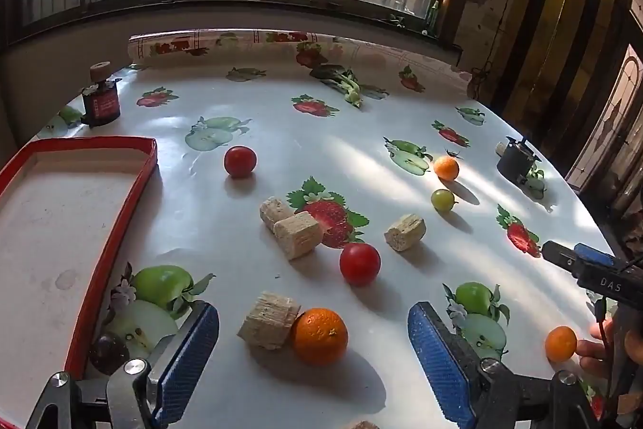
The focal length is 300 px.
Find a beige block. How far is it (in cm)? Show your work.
Location: (299, 234)
Edges: (278, 244), (319, 224)
Apparent span = √((319 - 278)² + (244 - 224)²) = 46 px
Real span ≈ 3.5 cm
Distance from the camera = focal length · real span / apparent span = 300 · 3.5 / 46 = 22.8 cm
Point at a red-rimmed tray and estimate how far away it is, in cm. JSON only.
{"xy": [92, 180], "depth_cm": 25.2}
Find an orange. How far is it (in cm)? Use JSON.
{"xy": [320, 335], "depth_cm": 16.3}
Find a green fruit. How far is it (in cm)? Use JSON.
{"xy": [474, 296], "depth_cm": 24.0}
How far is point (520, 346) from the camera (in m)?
0.206
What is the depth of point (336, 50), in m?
0.606
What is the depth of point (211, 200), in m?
0.268
